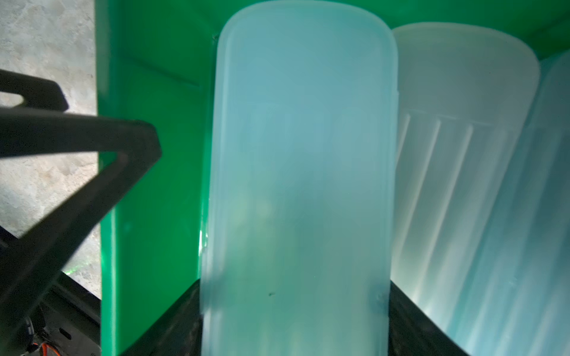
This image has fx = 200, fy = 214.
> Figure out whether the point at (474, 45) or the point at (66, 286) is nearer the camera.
point at (474, 45)
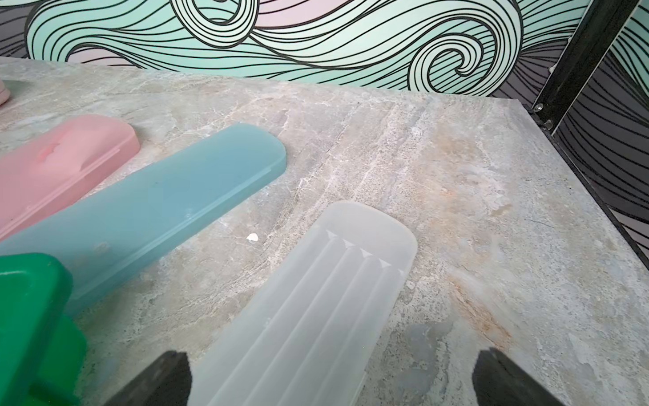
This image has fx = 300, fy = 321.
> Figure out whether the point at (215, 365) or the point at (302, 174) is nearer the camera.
point at (215, 365)
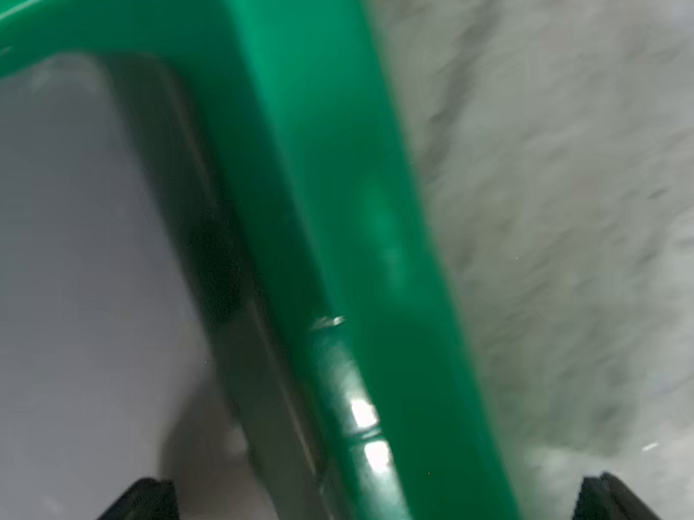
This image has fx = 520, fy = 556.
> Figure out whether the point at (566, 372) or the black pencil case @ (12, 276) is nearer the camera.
black pencil case @ (12, 276)
